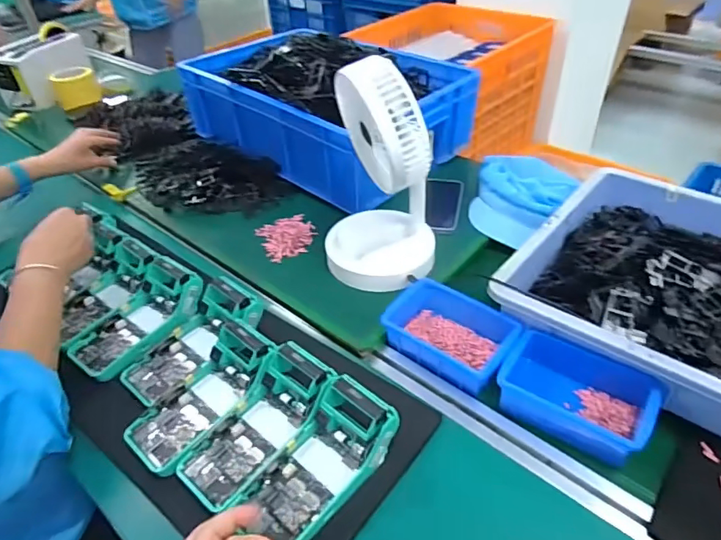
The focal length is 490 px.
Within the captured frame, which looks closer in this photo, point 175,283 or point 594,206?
point 175,283

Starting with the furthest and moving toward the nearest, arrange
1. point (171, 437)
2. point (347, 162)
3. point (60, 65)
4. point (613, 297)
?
1. point (60, 65)
2. point (347, 162)
3. point (613, 297)
4. point (171, 437)

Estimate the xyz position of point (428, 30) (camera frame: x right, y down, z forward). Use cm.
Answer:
(21.5, -75.6, 155.0)

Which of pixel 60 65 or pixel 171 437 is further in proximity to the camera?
pixel 60 65

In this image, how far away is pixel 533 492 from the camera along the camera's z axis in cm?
48.3

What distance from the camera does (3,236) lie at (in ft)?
2.766

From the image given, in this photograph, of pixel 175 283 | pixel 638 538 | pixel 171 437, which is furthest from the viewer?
pixel 175 283

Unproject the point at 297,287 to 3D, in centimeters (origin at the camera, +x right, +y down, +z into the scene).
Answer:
(-9.0, 2.5, 70.2)

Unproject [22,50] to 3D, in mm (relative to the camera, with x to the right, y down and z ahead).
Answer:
(-804, -523, 1168)

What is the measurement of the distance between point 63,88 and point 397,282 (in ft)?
3.295

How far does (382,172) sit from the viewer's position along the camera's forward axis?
0.602 meters

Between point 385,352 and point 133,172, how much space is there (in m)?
0.679

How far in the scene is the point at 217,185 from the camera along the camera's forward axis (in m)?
0.855

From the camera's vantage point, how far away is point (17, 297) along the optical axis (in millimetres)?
545

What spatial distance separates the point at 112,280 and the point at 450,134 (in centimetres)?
61.1

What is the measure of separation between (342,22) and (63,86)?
1103 mm

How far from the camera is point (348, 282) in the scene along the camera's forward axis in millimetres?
687

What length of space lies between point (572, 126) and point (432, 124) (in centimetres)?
158.3

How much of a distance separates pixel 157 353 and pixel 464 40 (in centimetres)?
139.8

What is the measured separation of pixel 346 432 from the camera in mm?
492

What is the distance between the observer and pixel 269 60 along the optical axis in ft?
2.806

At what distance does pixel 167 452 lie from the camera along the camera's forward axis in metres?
0.503

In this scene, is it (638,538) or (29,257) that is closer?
(638,538)
